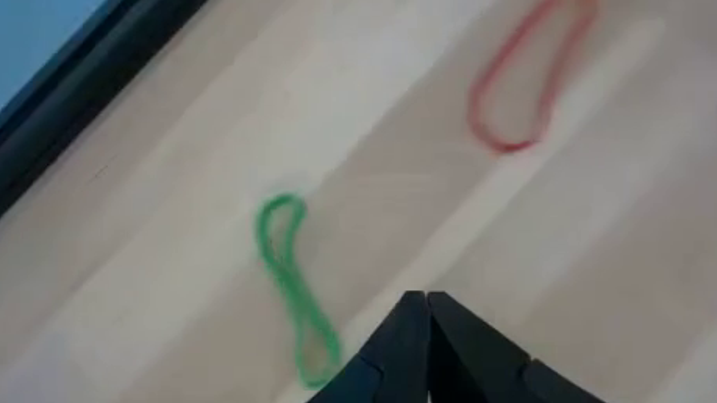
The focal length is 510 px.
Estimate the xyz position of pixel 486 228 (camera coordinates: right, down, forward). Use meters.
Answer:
(0.048, 0.010, 0.190)

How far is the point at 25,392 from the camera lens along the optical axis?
0.20 metres

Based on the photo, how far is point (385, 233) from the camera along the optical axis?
0.640 feet

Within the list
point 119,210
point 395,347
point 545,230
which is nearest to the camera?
point 395,347

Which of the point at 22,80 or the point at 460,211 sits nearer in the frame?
the point at 460,211

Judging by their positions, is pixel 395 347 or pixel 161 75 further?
pixel 161 75

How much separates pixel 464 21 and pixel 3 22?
209mm

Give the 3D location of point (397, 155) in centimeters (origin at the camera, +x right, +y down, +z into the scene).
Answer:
(1.5, -1.8, 20.1)

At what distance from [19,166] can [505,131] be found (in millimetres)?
204

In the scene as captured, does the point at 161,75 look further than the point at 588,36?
Yes

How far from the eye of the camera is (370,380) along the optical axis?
0.214ft

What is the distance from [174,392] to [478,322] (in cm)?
15.1

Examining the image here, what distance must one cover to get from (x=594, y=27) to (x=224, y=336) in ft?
0.62

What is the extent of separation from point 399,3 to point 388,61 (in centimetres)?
2.6

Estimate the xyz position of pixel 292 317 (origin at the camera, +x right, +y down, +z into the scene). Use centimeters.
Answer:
(-2.5, 4.5, 19.3)

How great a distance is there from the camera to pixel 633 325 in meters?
0.18

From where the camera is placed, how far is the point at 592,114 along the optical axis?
7.62 inches

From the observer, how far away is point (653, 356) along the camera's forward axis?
0.566ft

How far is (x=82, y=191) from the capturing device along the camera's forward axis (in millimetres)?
217

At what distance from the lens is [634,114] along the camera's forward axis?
0.19 metres

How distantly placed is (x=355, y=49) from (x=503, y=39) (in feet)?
0.20

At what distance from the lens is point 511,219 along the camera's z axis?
0.622ft

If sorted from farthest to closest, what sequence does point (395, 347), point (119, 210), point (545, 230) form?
point (119, 210)
point (545, 230)
point (395, 347)
